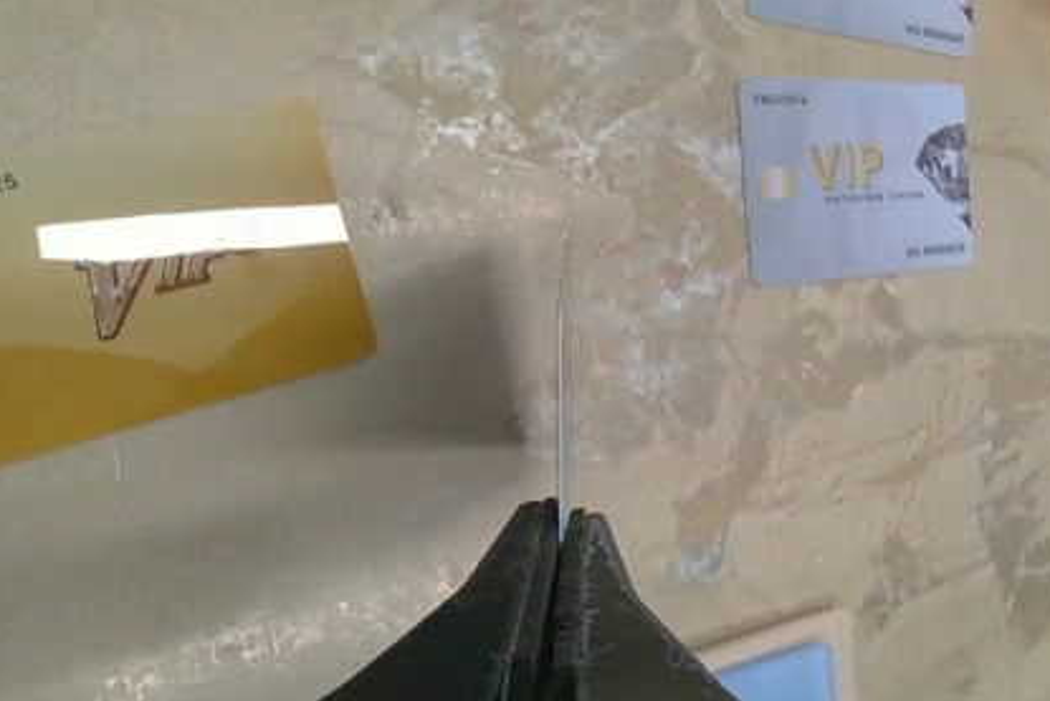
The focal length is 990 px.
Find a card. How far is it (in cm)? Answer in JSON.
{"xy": [51, 294], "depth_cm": 17.5}
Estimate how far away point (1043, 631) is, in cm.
32.4
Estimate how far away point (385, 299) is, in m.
0.206
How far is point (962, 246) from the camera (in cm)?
29.6
